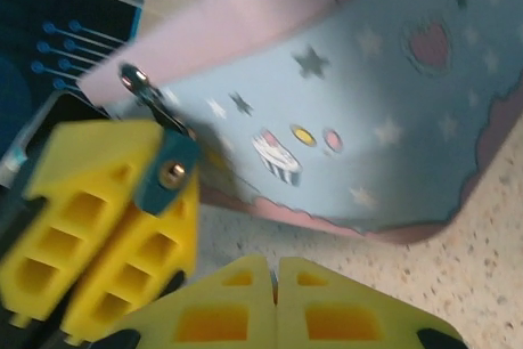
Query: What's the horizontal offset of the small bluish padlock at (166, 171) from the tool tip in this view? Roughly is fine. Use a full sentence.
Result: Relative to the jaws, the side-to-side position of the small bluish padlock at (166, 171) is 3 centimeters to the left.
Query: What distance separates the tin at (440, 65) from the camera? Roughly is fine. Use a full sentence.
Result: The depth of the tin at (440, 65) is 10 centimeters.
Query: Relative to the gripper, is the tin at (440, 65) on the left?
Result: nope
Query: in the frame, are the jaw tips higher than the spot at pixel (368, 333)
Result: Yep.
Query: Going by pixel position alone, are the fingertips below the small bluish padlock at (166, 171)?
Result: Yep.
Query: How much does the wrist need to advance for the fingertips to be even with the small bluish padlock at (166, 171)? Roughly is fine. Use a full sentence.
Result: The forward offset of the small bluish padlock at (166, 171) from the gripper's fingertips along the gripper's pointing direction is 4 centimeters.
